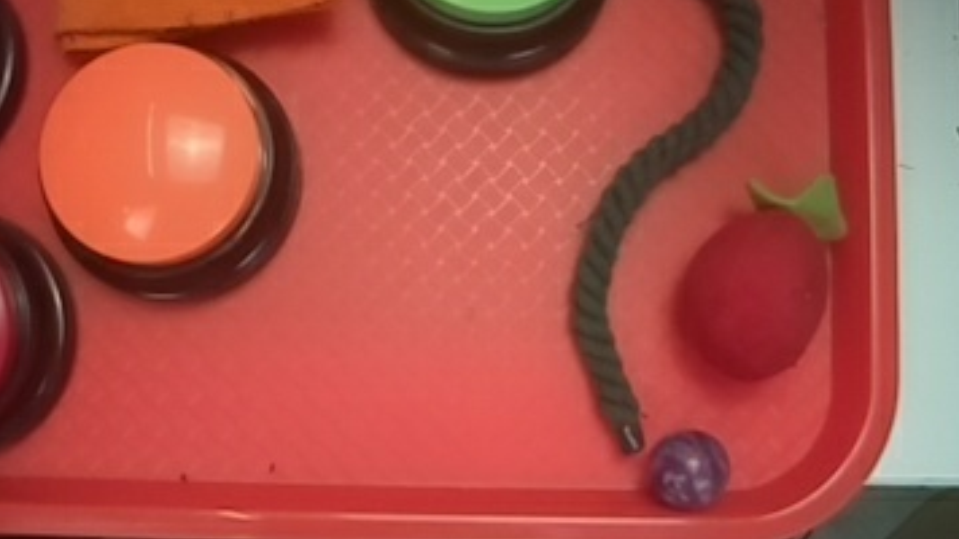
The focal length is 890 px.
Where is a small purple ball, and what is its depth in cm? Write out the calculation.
Position in the image: (690, 472)
Edge pixels: (650, 471), (728, 471)
Span in the image = 728 − 650 = 78 px
Real span ≈ 2.5 cm
Depth = focal length × real span ÷ span in the image = 890 × 2.5 ÷ 78 = 28.5 cm
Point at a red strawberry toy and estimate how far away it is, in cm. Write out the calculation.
Position in the image: (761, 287)
Edge pixels: (709, 241), (827, 300)
Span in the image = √((827 − 709)² + (300 − 241)²) = 132 px
Real span ≈ 4.1 cm
Depth = focal length × real span ÷ span in the image = 890 × 4.1 ÷ 132 = 27.6 cm
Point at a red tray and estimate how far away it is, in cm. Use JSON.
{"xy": [327, 456], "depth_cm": 29.4}
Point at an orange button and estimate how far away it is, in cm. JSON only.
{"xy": [160, 157], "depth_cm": 26.8}
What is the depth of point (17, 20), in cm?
29.8
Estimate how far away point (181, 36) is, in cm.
29.2
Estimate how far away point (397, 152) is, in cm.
30.1
